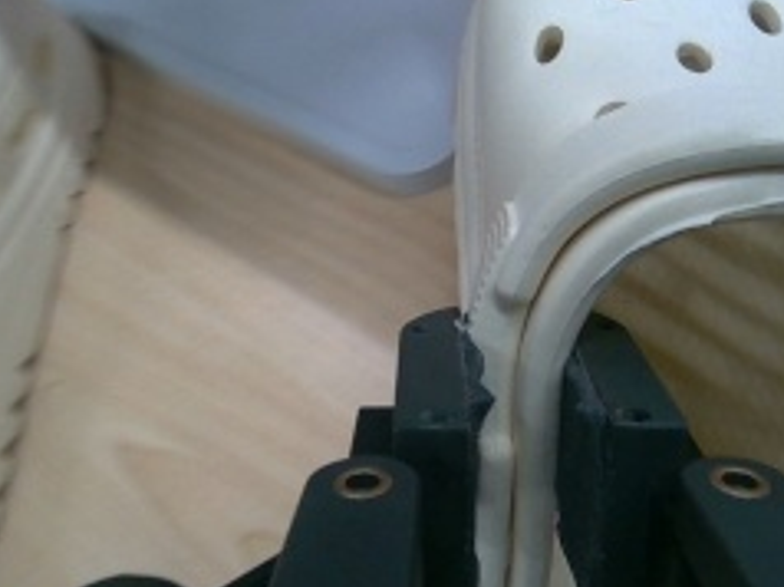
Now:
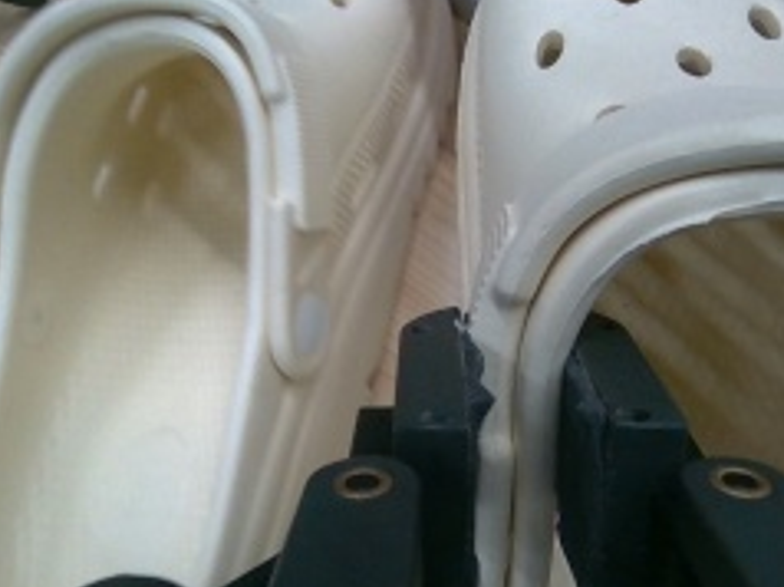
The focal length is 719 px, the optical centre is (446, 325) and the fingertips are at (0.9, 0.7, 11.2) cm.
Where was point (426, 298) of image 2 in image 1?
[82, 291]
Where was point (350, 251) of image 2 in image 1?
out of view
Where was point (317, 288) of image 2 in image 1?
out of view
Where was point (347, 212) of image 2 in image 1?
out of view
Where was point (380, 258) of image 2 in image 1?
[14, 264]
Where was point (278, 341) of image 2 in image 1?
out of view
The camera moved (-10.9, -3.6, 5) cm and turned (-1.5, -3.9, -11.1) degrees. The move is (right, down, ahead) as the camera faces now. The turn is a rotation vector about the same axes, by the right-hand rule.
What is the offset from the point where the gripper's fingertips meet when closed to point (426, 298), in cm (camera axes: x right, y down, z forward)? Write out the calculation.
In image 1: (82, 291)
Lens distortion: small
Corrected for the turn = (82, 291) rotated by (1.5, 3.9, 11.1) degrees = (155, 211)
Disparity in x = 155 - 426 = -271 px
Pixels from centre = 155 - 446 = -291 px
Depth = (focal length · move right - pixels from centre · move ahead) / disparity = (719 · (-10.9) - (-291) · 5) / (-271) = (-7837.1 - (-1455)) / (-271) = -6382.1 / (-271) = 23.6 cm
Right of the camera = (x - centre x) · depth / focal length = (426 - 446) · 23.6 / 719 = -0.7 cm
Down from the camera = (y - centre y) · depth / focal length = (298 - 325) · 23.6 / 719 = -0.9 cm
From the fingertips = (right, down, depth) - fingertips = (-0.7, -0.9, 23.6) - (0.9, 0.7, 11.2) = (-1.6, -1.6, 12.4) cm
Is that point where the fingertips would close? no
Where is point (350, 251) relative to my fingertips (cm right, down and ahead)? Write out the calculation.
In image 1: out of view, so can't triangulate
Estimated depth ≈ 19.6 cm
Right of the camera = (x - centre x) · depth / focal length = (350 - 446) · 19.6 / 719 = -2.6 cm
Down from the camera = (y - centre y) · depth / focal length = (251 - 325) · 19.6 / 719 = -2.0 cm
From the fingertips = (right, down, depth) - fingertips = (-2.6, -2.0, 19.6) - (0.9, 0.7, 11.2) = (-3.5, -2.7, 8.4) cm
Is that point where the fingertips would close? no
